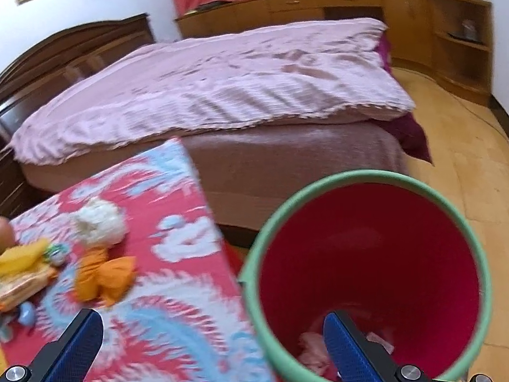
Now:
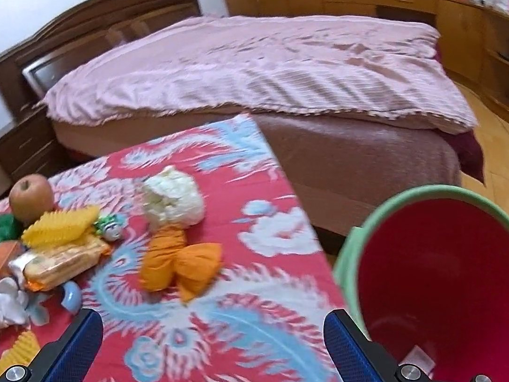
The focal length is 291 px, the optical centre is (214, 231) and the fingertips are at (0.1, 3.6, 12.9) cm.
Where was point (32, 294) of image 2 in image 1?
out of view
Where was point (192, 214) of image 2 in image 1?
[113, 235]
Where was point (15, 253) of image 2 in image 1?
out of view
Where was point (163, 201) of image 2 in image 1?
[88, 227]
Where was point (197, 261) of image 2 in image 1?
[113, 272]
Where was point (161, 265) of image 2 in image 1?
[87, 279]
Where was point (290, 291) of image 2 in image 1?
[189, 289]
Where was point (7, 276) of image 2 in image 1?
out of view
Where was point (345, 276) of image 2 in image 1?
[250, 269]
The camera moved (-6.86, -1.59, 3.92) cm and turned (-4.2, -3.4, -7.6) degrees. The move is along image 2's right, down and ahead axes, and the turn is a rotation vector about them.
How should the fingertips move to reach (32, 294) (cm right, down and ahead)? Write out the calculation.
Same point in image 1: out of view, so can't triangulate
Depth ≈ 27.2 cm
Right of the camera ≈ -20.4 cm
Down from the camera ≈ 7.0 cm
Offset = (right, down, depth) - fingertips = (-20.4, 7.0, 27.2) - (0.1, 3.6, 12.9) = (-20.5, 3.4, 14.3) cm
Would the fingertips close on that exact spot? no
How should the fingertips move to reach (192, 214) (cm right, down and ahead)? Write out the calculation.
Same point in image 1: (113, 235)
Lens distortion: too large to triangulate
Depth ≈ 26.0 cm
Right of the camera = (x - centre x) × depth / focal length = (192 - 214) × 26.0 / 291 = -2.0 cm
Down from the camera = (y - centre y) × depth / focal length = (214 - 231) × 26.0 / 291 = -1.5 cm
Offset = (right, down, depth) - fingertips = (-2.0, -1.5, 26.0) - (0.1, 3.6, 12.9) = (-2.1, -5.1, 13.1) cm
Would the fingertips close on that exact spot? no
